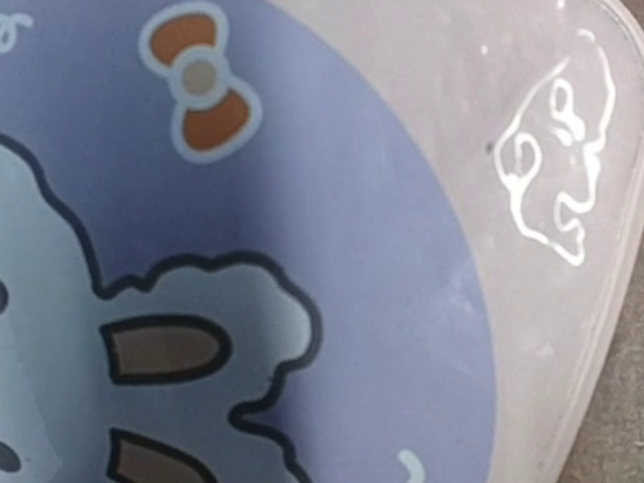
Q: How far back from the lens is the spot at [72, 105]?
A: 0.082 meters
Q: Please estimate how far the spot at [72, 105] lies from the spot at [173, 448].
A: 0.058 meters
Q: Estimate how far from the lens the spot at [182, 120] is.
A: 0.081 meters
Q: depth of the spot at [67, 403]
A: 0.086 meters
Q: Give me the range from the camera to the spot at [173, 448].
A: 0.084 meters
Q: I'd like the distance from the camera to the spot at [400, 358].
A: 0.079 meters
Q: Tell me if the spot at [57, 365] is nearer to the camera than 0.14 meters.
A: yes
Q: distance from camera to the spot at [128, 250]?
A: 0.083 meters
